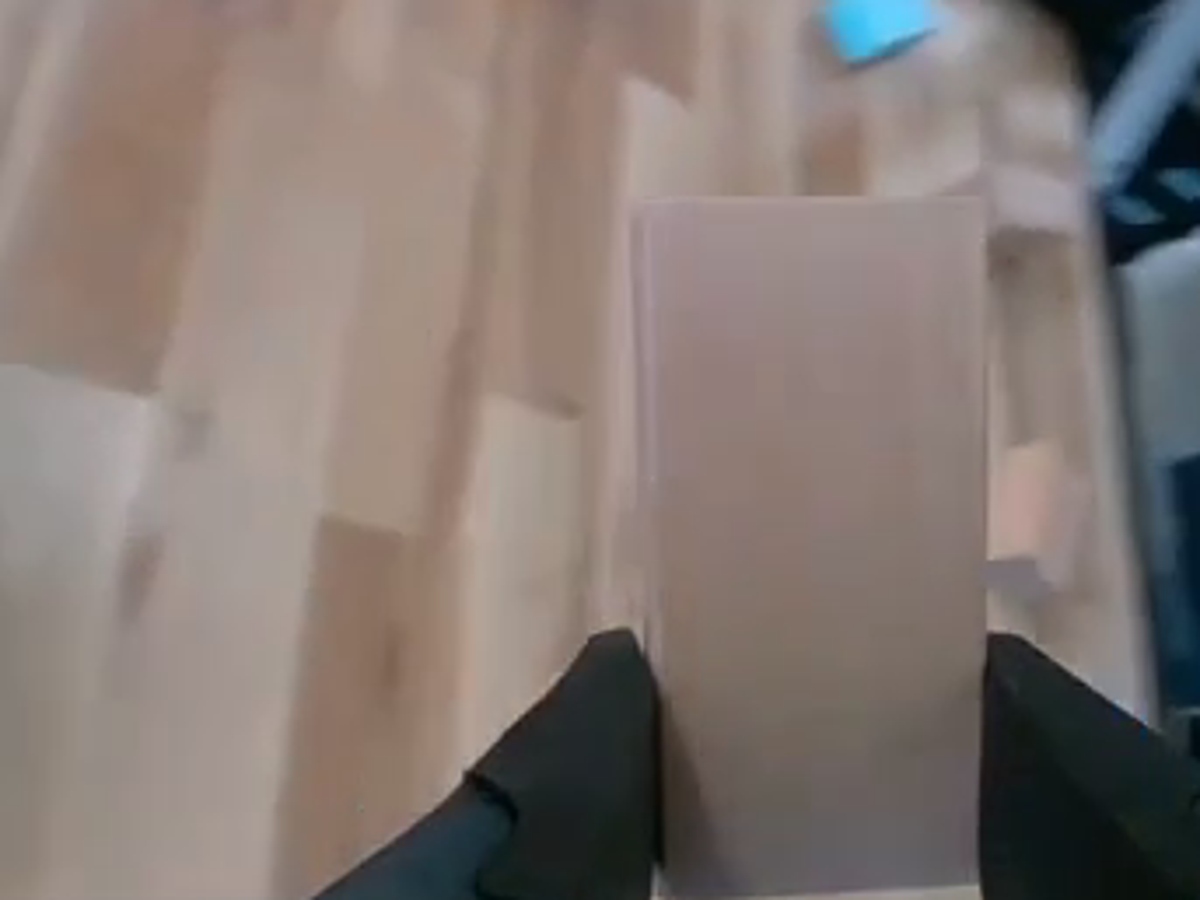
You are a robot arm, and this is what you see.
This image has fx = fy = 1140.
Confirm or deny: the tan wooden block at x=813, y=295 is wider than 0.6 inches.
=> yes
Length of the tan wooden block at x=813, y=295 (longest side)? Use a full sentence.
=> End to end, the tan wooden block at x=813, y=295 spans about 2.4 inches.
